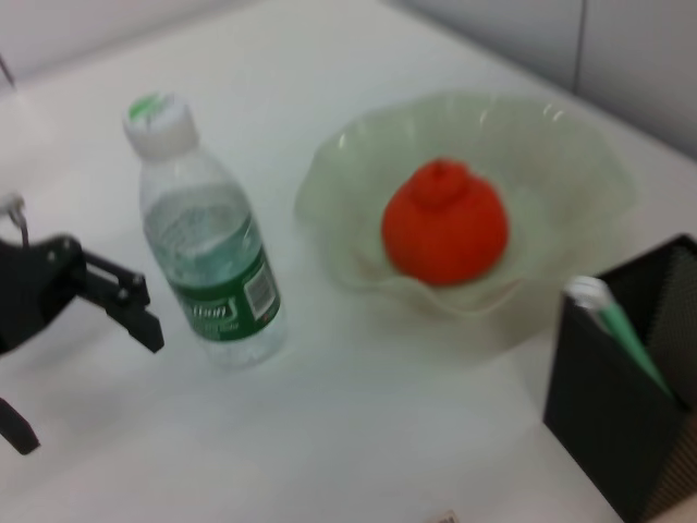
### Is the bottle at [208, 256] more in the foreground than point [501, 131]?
Yes.

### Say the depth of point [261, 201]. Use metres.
0.532 metres.

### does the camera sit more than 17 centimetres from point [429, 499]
Yes.

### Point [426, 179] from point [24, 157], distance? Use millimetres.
409 millimetres.

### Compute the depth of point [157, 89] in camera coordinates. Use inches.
26.9 inches.

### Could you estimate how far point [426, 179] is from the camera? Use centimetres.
41.2 centimetres.

